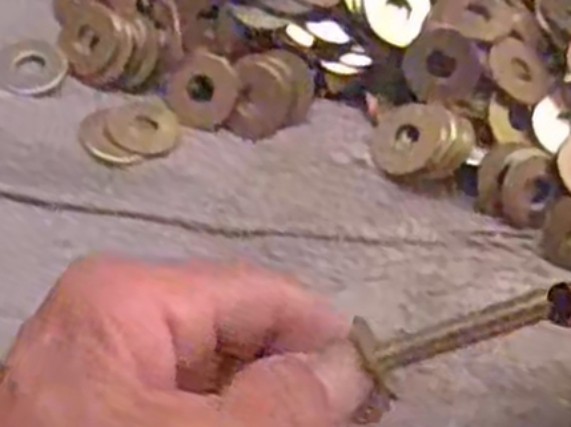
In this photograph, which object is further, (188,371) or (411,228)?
(411,228)

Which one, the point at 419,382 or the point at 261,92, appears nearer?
the point at 419,382

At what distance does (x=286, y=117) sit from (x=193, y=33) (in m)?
0.037

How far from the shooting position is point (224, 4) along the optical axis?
30.5 centimetres

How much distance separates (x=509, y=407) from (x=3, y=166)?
6.07 inches

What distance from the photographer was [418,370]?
0.901 ft

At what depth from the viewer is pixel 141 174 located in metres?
0.296

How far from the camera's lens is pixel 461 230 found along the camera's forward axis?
0.295 meters

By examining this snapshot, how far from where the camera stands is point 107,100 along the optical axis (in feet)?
1.015

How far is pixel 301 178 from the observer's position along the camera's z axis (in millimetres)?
298

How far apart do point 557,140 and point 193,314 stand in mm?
131

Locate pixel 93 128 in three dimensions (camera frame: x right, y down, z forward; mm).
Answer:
(-55, -24, 304)

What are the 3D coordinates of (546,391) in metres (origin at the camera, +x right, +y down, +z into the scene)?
(0.069, 0.047, 0.273)

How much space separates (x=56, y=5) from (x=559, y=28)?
0.150 meters

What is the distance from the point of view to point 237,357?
0.222m

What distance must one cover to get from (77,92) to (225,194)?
5.6 cm

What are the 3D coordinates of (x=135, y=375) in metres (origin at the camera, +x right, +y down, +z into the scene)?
(-0.029, 0.031, 0.201)

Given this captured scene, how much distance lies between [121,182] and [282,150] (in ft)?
0.153

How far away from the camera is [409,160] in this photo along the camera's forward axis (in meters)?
0.298

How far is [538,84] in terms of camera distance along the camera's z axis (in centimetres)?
29.9

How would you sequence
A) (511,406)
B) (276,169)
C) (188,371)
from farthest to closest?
(276,169) → (511,406) → (188,371)

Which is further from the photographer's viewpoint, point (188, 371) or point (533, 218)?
point (533, 218)

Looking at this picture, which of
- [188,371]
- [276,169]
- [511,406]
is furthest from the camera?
[276,169]
